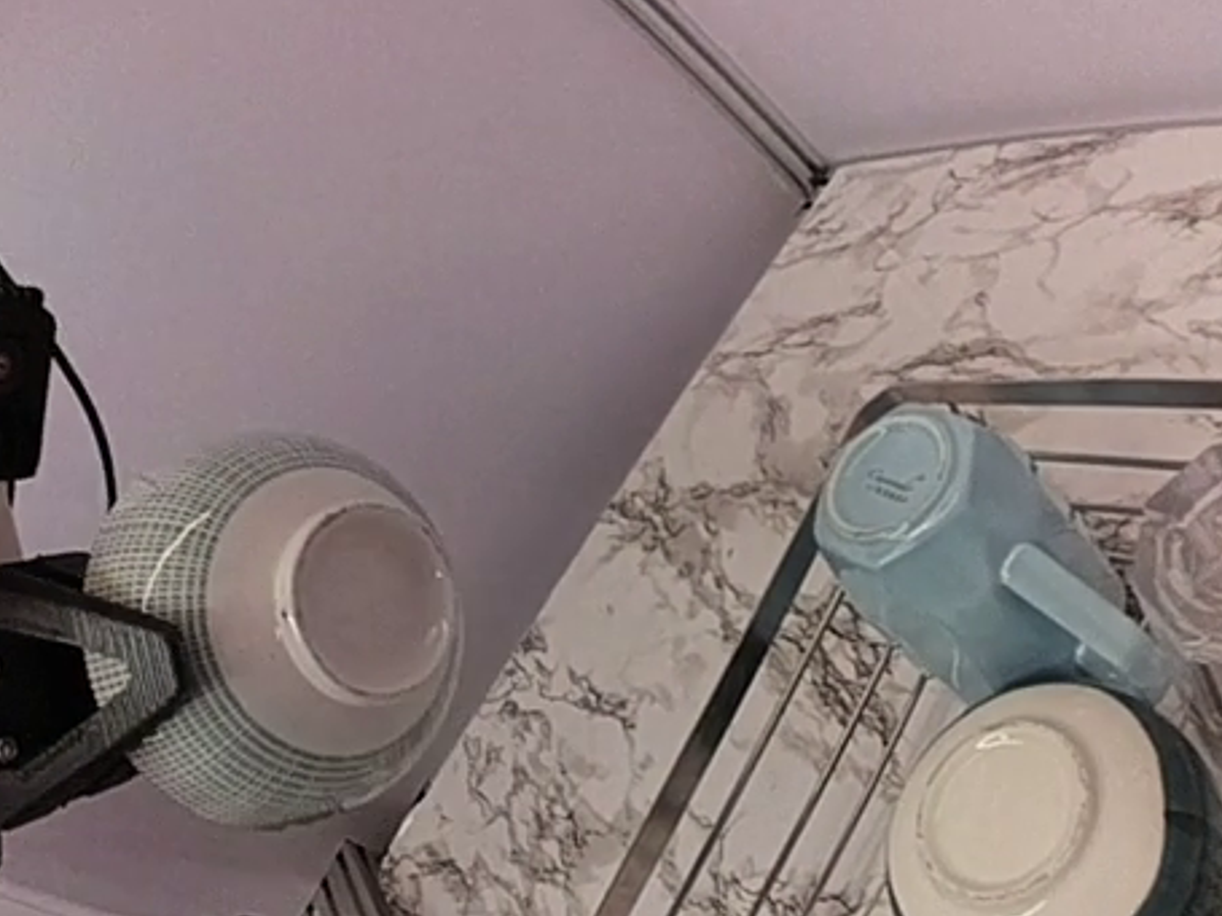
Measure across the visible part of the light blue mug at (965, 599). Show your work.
Real size ≈ 7.0 cm
Edge pixels: (902, 649), (1069, 518)
Size in the image = √((1069 − 902)² + (649 − 518)²) = 212 px
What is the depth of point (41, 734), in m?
0.194
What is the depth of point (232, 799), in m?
0.203
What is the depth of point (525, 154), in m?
0.682
